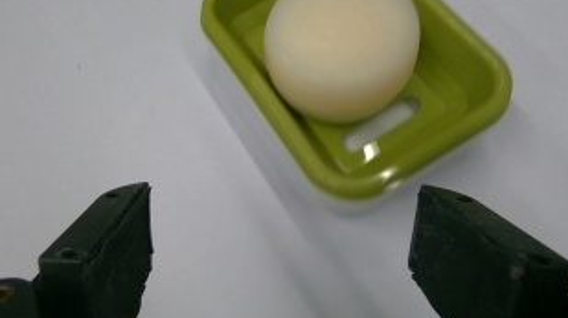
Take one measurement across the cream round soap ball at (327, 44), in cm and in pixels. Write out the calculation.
Actual size ≈ 6.4 cm
Endpoints: (265, 44), (418, 44)
Size in the image = 418 − 265 = 153 px
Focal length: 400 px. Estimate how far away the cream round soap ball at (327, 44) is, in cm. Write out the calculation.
Distance from the camera = focal length × actual size ÷ size in the image = 400 × 6.4 ÷ 153 = 16.7 cm
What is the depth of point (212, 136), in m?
0.208
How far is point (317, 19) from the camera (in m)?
0.167
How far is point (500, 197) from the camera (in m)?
0.174
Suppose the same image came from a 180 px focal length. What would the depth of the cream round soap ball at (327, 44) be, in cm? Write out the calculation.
Distance from the camera = focal length × actual size ÷ size in the image = 180 × 6.4 ÷ 153 = 7.5 cm
